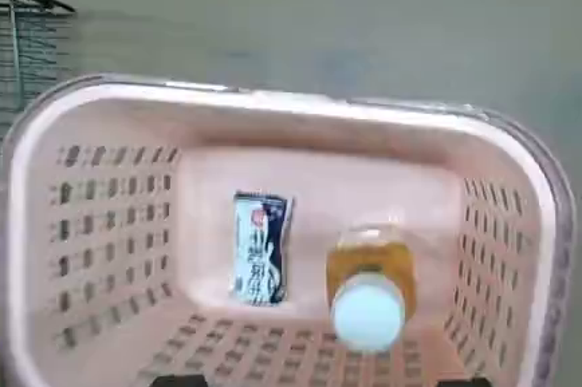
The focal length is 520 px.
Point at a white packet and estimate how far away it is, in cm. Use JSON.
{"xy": [259, 248], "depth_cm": 41.8}
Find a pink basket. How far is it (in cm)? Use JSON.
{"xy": [102, 248], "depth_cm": 34.3}
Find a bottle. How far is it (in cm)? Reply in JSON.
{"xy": [368, 287], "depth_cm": 27.7}
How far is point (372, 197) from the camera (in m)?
0.428
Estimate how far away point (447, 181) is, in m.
0.423
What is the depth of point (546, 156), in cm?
25.5
